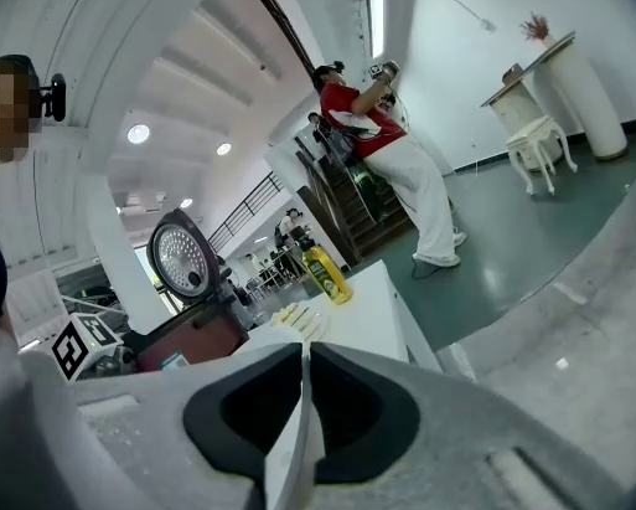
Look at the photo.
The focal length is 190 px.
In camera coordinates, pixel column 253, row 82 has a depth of 415.2 centimeters.
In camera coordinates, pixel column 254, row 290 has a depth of 569.4 centimeters.
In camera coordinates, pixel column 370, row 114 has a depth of 98.3 centimeters.
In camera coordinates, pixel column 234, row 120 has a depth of 503.5 centimeters.
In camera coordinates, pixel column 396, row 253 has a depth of 194.1 centimeters.
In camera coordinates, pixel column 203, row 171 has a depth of 579.4 centimeters.
